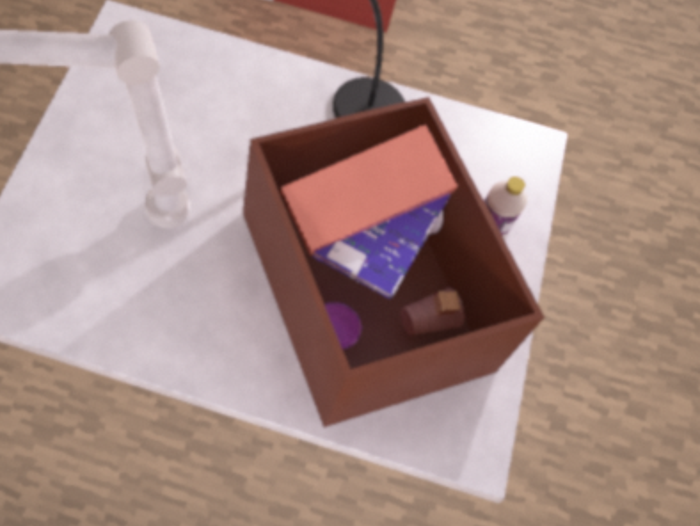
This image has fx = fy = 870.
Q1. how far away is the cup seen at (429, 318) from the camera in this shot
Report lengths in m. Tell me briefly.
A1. Maybe 1.4 m.

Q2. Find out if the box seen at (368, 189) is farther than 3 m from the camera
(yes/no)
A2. no

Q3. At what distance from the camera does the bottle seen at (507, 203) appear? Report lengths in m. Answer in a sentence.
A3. The depth is 1.5 m.

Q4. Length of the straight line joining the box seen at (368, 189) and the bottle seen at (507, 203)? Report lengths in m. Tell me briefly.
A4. About 0.3 m, straight-line.

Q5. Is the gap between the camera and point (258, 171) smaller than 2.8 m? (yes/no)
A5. yes

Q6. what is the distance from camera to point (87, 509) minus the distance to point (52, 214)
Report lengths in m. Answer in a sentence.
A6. Point (87, 509) is 0.6 m farther back.

